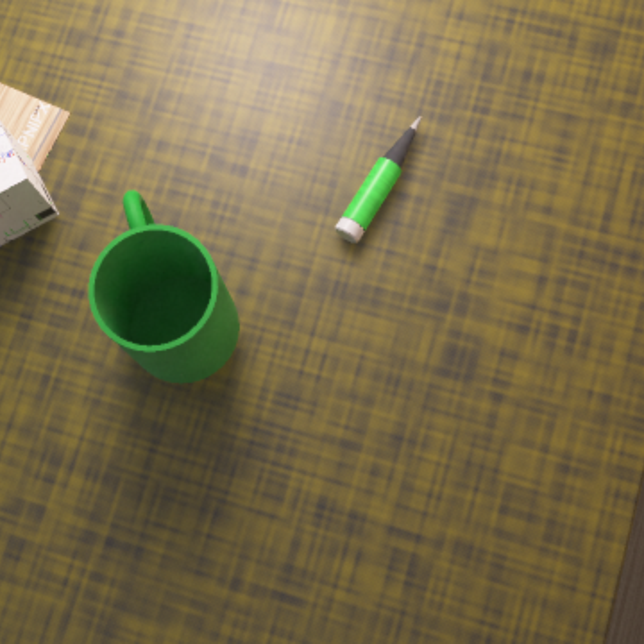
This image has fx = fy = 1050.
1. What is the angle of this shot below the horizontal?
76°.
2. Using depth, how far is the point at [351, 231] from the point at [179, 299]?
4 inches.
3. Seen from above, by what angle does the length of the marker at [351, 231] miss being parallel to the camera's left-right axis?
59°.
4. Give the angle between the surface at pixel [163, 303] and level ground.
0°.
